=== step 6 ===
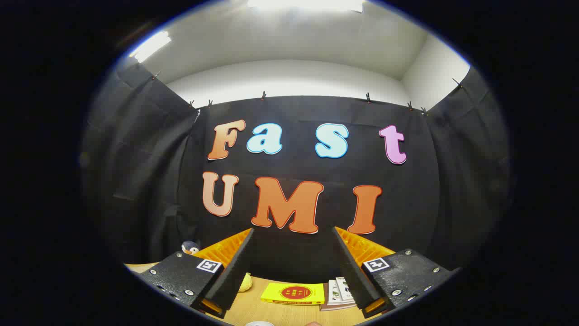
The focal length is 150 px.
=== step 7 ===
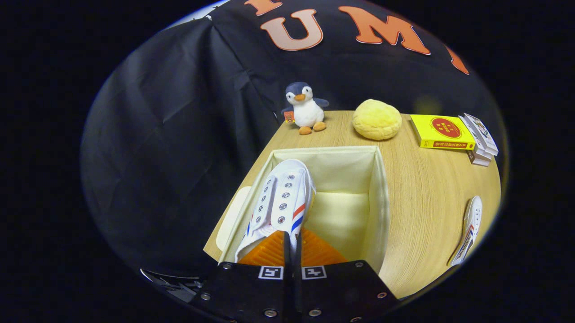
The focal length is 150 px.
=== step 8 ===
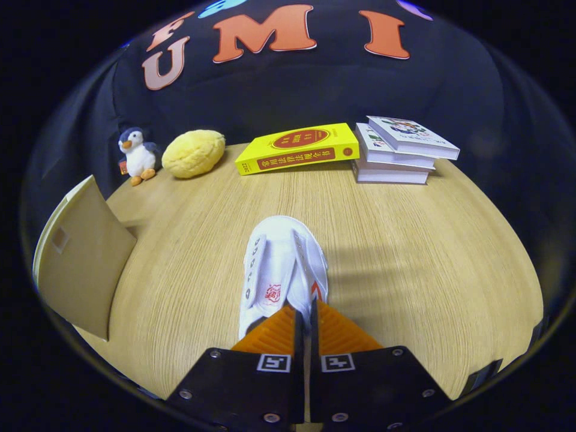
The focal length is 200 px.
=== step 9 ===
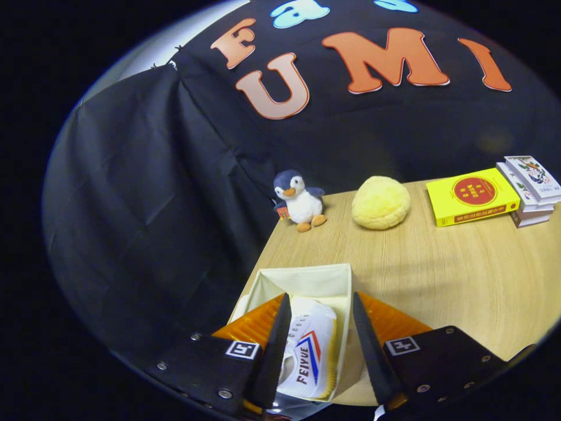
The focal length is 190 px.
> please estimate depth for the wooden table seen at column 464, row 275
approx. 24.3 centimeters
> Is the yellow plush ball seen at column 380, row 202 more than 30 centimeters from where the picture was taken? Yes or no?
yes
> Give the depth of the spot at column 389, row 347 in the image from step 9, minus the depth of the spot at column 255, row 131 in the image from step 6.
-84.8 centimeters
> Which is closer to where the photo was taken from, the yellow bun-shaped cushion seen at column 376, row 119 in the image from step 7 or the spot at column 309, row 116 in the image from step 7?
the yellow bun-shaped cushion seen at column 376, row 119 in the image from step 7
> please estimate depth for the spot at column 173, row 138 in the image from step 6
approx. 90.0 centimeters
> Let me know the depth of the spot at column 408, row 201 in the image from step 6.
approx. 63.0 centimeters
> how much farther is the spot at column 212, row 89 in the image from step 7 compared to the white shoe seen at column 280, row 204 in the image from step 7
approx. 48.8 centimeters
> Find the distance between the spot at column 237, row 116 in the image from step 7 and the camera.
approx. 81.7 centimeters
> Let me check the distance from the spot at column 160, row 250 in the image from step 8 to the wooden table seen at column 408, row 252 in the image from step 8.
approx. 38.3 centimeters
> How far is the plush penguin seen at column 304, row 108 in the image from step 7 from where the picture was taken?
approx. 49.6 centimeters
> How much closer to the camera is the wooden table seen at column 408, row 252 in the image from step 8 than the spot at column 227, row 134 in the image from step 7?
61.2 centimeters
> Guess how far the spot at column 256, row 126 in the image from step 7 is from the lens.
approx. 92.4 centimeters
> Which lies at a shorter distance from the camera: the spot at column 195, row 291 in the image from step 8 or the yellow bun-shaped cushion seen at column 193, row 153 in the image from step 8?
the spot at column 195, row 291 in the image from step 8
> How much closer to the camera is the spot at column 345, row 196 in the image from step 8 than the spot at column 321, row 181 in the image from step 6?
42.3 centimeters
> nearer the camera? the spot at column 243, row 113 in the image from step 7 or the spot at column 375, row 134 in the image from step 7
the spot at column 375, row 134 in the image from step 7
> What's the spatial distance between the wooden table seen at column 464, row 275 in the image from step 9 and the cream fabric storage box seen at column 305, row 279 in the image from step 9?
approx. 35.1 centimeters
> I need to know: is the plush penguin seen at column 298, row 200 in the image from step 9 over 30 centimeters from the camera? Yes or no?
yes
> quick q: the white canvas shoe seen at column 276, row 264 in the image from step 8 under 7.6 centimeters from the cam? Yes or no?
no
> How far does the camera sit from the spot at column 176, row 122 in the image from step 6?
approx. 90.9 centimeters
